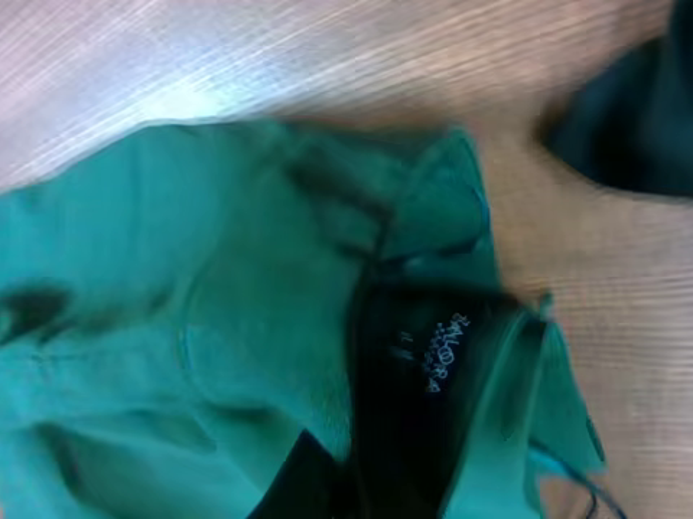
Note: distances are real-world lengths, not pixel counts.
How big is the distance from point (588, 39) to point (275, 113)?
0.125m

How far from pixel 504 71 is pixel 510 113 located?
0.015 metres

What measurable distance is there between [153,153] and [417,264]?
0.151 metres

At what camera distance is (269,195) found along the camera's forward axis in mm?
214

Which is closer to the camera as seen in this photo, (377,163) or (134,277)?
(377,163)

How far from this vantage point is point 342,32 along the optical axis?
7.33 inches

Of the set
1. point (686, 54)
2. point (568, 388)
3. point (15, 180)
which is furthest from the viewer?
point (15, 180)

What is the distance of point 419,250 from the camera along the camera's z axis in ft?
0.608

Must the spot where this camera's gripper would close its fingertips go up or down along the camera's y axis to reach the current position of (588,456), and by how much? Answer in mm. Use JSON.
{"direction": "down", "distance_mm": 43}

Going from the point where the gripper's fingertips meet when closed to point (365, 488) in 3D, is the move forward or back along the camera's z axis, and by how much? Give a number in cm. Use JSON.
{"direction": "back", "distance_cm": 3.4}

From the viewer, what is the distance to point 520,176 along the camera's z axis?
0.171 m

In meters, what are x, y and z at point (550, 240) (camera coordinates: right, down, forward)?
(0.076, -0.007, 0.172)

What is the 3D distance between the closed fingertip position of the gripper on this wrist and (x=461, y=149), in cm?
11.8

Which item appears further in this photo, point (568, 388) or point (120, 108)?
point (120, 108)

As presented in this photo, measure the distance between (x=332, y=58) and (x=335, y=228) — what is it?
70 millimetres

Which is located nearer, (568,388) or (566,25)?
(566,25)

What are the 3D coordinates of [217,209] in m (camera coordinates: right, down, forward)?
(-0.063, -0.024, 0.230)

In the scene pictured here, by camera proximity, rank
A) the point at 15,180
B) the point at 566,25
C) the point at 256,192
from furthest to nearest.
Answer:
1. the point at 15,180
2. the point at 256,192
3. the point at 566,25

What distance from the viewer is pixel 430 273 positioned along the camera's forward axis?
18.6 cm

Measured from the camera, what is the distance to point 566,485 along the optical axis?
0.635 feet

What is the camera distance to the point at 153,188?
248mm

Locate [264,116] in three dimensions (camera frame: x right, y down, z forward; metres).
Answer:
(-0.037, -0.065, 0.211)

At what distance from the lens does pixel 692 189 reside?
132 mm

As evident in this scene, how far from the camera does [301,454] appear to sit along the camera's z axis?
0.230ft

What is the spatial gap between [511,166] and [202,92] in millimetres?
146

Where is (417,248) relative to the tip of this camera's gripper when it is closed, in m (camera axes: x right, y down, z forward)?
(0.028, -0.039, 0.090)

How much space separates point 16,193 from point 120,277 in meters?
0.105
